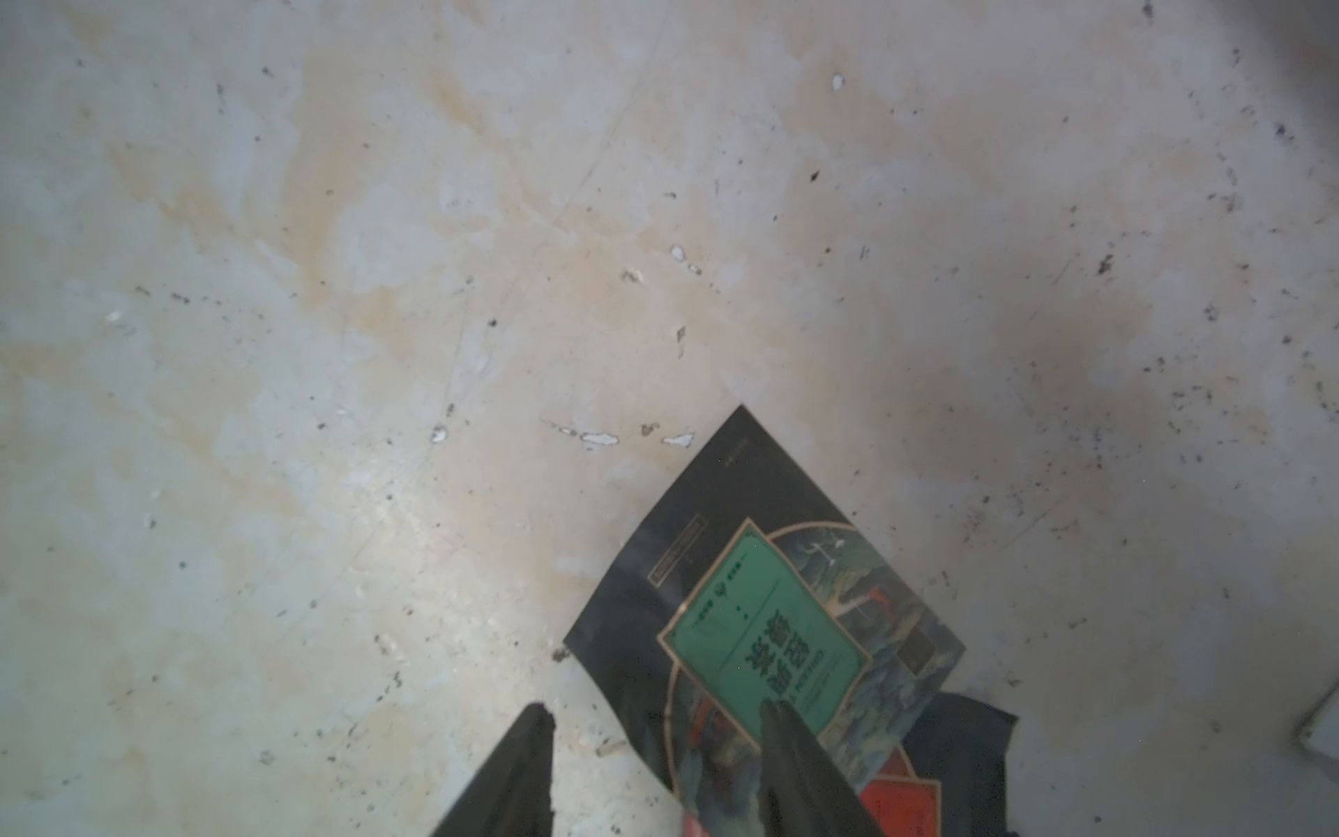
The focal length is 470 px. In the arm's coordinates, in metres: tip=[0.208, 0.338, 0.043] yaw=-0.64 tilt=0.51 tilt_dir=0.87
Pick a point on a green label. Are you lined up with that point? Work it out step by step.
Green label: at (755, 637)
Where the gripper would land: (660, 665)
Offset right in the image ~ 0.024 m
Offset up in the image ~ 0.007 m
Image right, in the arm's axes = (cos(yaw), sin(yaw)) = (cos(-0.64), sin(-0.64)) = (0.802, -0.597)
Image up, in the arm's axes = (-sin(yaw), cos(yaw)) = (0.597, 0.802)
Move = offset right * image right + offset up * image up = 0.024 * (0.802, -0.597) + 0.007 * (0.597, 0.802) = (0.023, -0.009) m
Goal = tip + move = (0.208, 0.338) + (0.023, -0.009) = (0.231, 0.329) m
Length of the move = sqrt(0.023**2 + (-0.009)**2) = 0.025 m
Lined up (within 0.02 m)? 0.025 >= 0.02, so no
